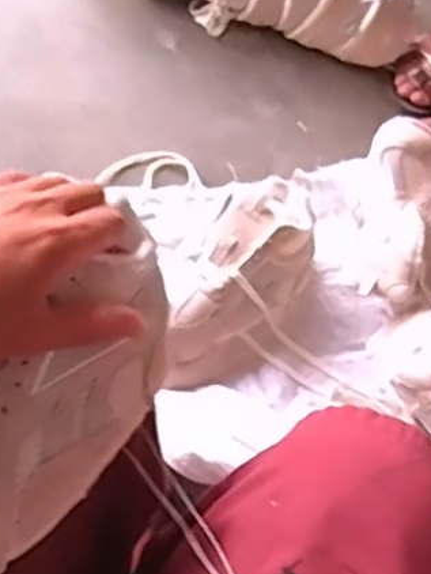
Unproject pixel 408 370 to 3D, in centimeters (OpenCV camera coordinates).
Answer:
(19.9, 8.6, 82.5)

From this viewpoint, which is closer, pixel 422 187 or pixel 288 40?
pixel 422 187

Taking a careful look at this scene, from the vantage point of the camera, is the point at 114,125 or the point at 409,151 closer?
the point at 409,151

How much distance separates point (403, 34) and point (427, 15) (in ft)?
0.65

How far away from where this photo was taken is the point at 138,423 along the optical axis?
46.1 centimetres

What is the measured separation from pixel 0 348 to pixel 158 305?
9.2 cm

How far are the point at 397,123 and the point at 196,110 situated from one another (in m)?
0.31

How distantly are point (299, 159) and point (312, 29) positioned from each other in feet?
0.59

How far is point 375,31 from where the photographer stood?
3.442ft

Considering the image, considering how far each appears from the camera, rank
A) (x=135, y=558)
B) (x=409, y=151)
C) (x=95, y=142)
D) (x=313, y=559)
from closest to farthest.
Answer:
(x=313, y=559)
(x=135, y=558)
(x=409, y=151)
(x=95, y=142)

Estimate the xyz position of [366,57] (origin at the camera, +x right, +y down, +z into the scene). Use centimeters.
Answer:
(20.5, -31.1, 107.2)

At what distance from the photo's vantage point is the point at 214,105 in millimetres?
1070

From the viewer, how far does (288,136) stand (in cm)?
105.6

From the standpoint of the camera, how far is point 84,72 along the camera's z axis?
1068 mm

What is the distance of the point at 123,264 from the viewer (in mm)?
449

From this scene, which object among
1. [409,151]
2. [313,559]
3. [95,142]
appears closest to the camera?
[313,559]

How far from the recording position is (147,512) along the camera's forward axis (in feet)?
1.47

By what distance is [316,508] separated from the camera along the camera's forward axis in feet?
1.31

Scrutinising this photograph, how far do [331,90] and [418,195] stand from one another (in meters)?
0.28

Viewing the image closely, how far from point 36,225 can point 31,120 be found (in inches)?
26.73

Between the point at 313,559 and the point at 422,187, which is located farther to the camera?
the point at 422,187

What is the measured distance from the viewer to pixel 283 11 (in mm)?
1059

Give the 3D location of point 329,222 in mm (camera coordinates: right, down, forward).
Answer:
(145, -82, 1014)
